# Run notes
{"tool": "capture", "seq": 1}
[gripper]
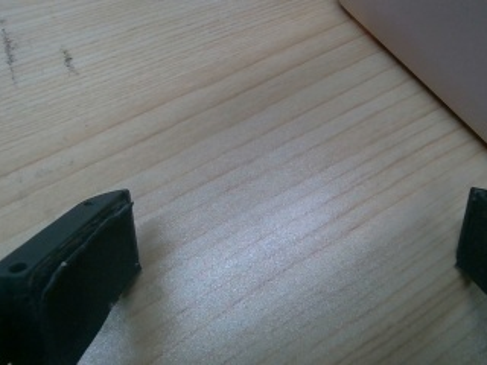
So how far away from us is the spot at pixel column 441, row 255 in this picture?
104 mm from the camera.
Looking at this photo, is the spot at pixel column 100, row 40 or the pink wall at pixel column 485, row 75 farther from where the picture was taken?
The spot at pixel column 100, row 40 is deeper.
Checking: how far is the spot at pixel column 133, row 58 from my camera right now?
141 mm, roughly.
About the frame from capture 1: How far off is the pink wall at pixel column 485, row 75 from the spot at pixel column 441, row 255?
~61 mm
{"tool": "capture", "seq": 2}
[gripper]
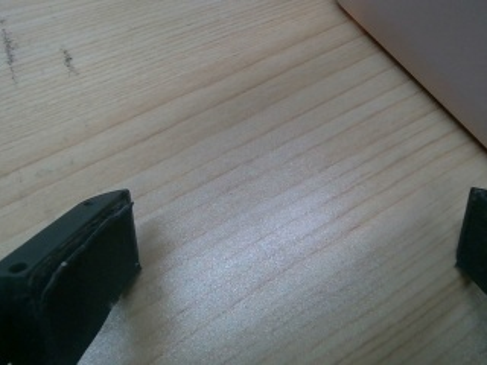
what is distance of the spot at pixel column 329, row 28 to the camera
Around 147 mm.
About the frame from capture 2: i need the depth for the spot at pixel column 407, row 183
It's about 115 mm away.
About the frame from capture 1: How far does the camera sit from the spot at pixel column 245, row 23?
149 mm, roughly.
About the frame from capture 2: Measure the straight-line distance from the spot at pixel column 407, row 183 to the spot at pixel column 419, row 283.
About 35 mm.
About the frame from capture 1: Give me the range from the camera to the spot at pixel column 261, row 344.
Close to 94 mm.
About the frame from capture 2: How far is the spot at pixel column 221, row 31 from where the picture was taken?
Depth: 147 mm.
